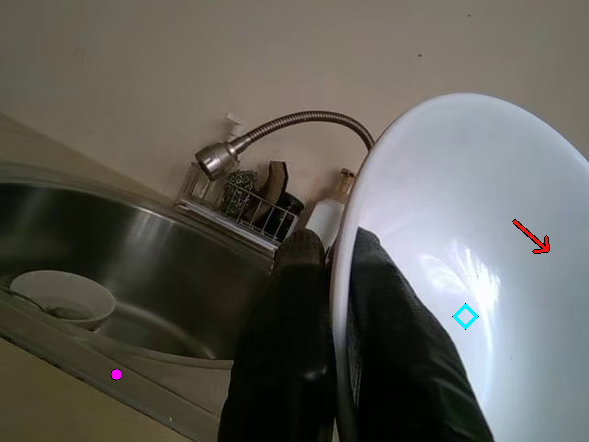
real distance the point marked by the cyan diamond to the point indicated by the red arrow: 42 mm
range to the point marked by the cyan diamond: 145 mm
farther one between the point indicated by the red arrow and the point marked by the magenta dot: The point marked by the magenta dot
